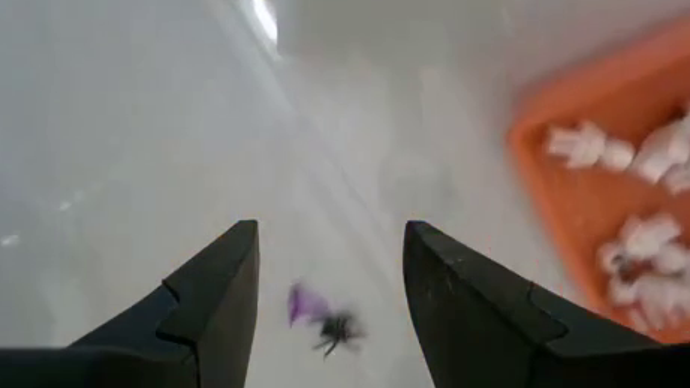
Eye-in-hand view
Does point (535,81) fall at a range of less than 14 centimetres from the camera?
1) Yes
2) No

2

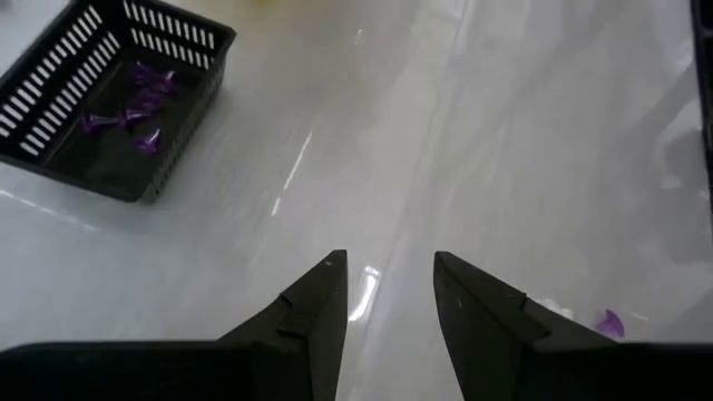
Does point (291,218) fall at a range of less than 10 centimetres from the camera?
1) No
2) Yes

1

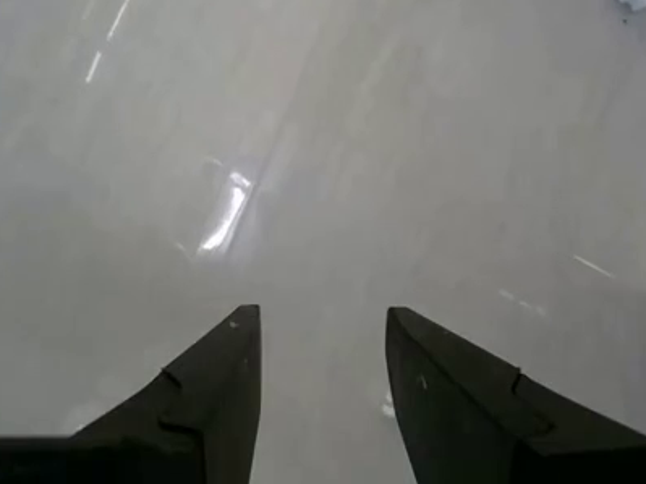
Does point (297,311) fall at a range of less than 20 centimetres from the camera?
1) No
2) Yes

1

